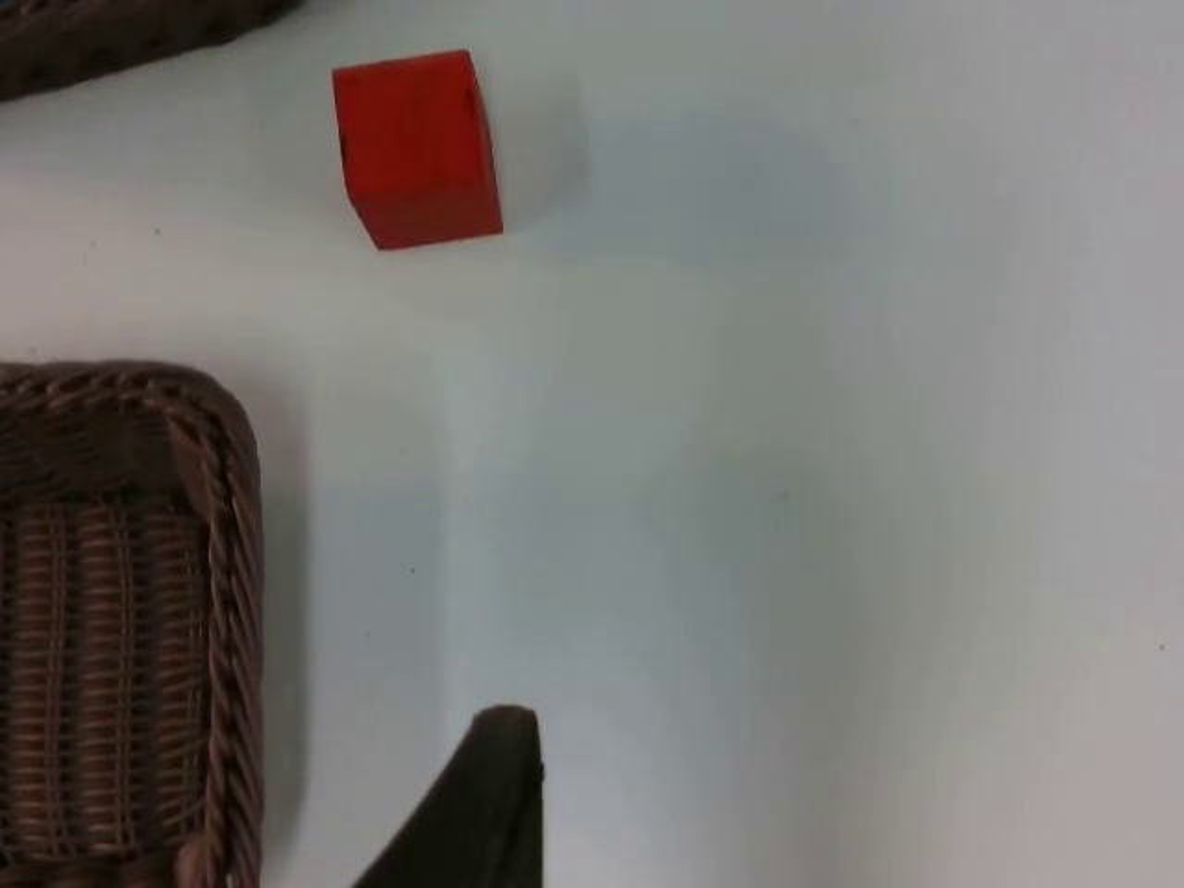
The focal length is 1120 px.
The red cube — how wide is it in reality?
a: 2 inches b: 1 inch
Answer: a
Work out how far the red cube is from the camera's viewpoint.
a: 16 inches b: 7 inches c: 11 inches
Answer: a
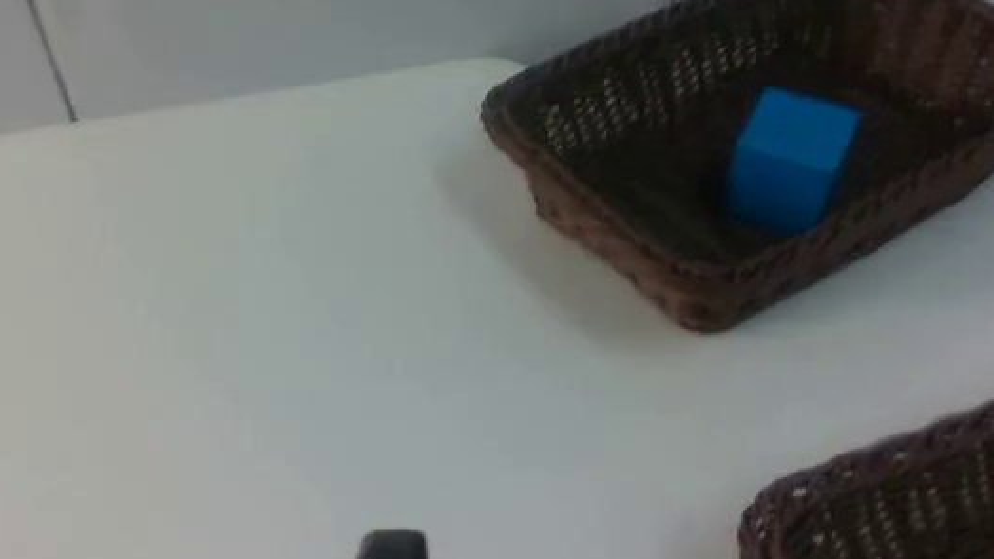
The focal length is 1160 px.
The blue cube — how wide is it in reality?
a: 2 inches b: 1 inch
Answer: a
Work out how far the blue cube is from the camera's viewpoint.
a: 4 inches b: 23 inches c: 7 inches d: 13 inches
Answer: b
